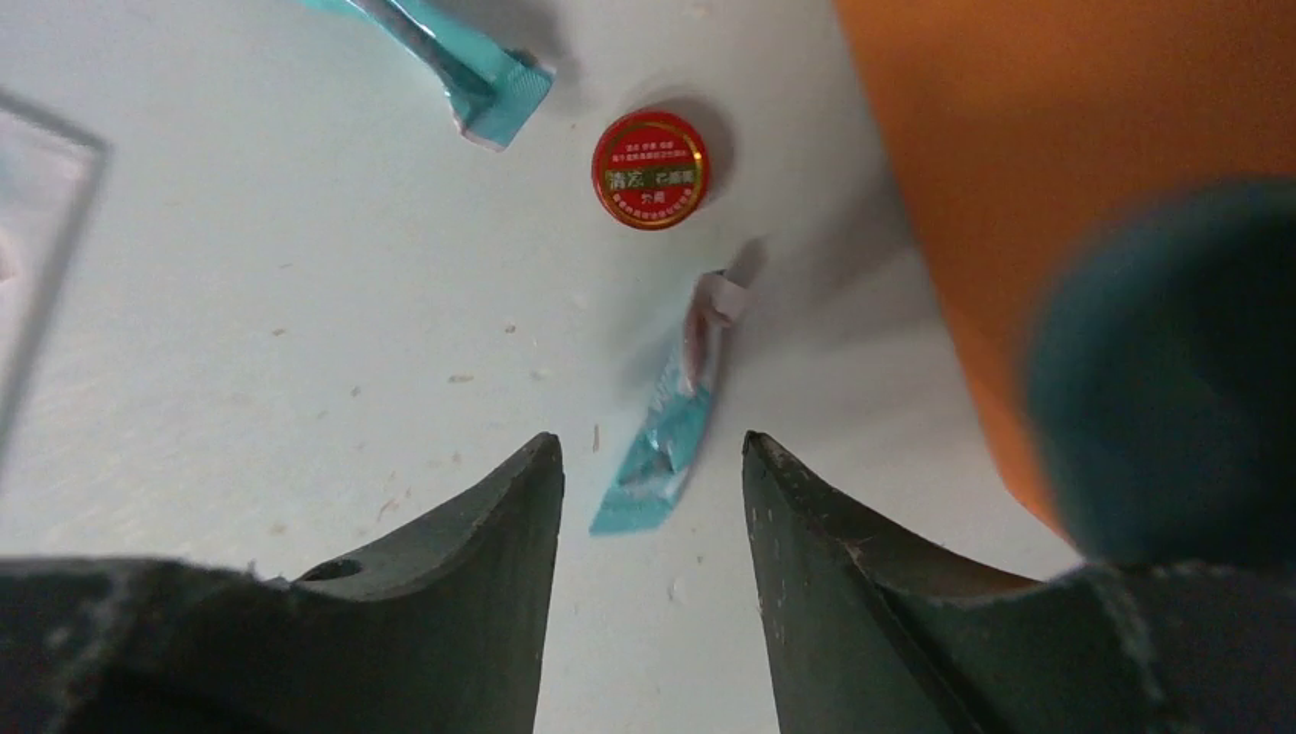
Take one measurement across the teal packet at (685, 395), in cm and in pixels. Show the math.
Real span ≈ 8.2 cm
Edges: (626, 532), (751, 245)
Span in pixels = √((751 - 626)² + (532 - 245)²) = 313 px
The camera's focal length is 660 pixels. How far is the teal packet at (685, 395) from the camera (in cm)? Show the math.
Depth = focal length × real span / span in pixels = 660 × 8.2 / 313 = 17.3 cm
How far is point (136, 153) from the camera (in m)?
0.14
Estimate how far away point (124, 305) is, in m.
0.14
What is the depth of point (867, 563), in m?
0.08
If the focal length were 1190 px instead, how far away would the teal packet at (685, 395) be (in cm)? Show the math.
Depth = focal length × real span / span in pixels = 1190 × 8.2 / 313 = 31.2 cm
